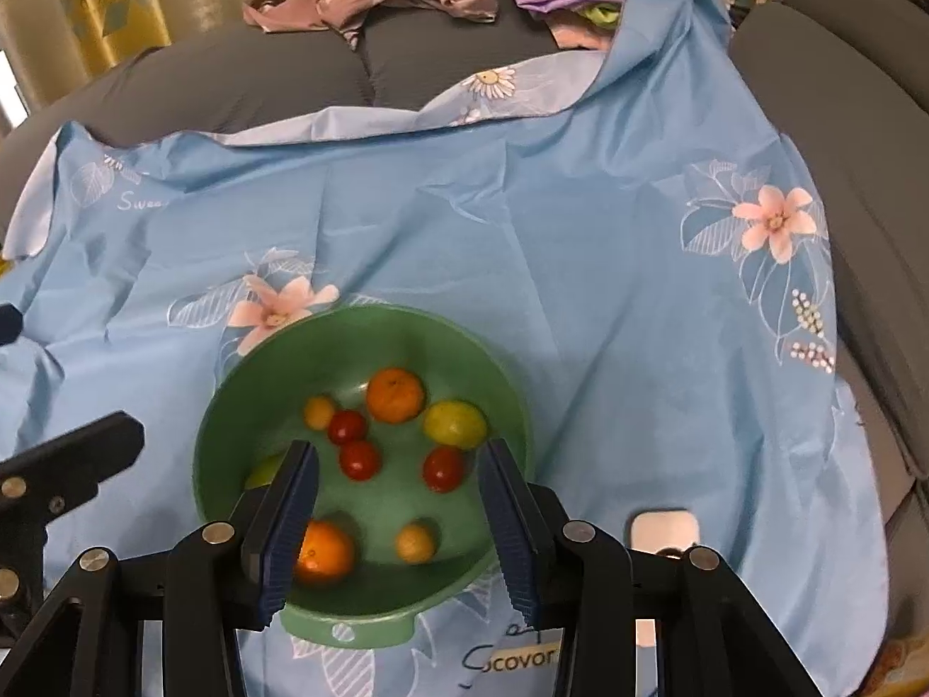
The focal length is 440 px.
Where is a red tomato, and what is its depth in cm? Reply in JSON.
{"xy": [442, 469], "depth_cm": 27.5}
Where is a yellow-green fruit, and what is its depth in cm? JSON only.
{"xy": [458, 425], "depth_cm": 28.8}
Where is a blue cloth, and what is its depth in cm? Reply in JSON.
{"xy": [583, 236], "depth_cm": 43.6}
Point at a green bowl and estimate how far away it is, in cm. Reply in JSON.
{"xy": [328, 354], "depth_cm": 32.0}
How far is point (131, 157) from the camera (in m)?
0.490
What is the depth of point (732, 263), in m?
0.384
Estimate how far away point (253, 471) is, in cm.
29.1
